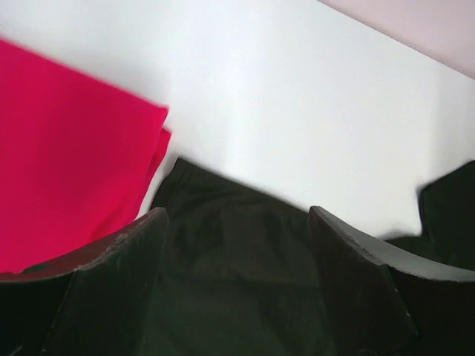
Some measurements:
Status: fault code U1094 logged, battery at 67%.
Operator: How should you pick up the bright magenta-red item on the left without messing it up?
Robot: Slide a finger under it and grip all its layers together, keeping it level as you lift.
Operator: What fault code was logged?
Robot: The fault code logged was U1094.
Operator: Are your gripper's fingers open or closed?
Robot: Open
Operator: Is the magenta-red shirt located at (67, 148) less than 7 cm from the gripper's fingertips?
Robot: No.
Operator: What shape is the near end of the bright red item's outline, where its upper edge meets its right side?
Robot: An angled corner
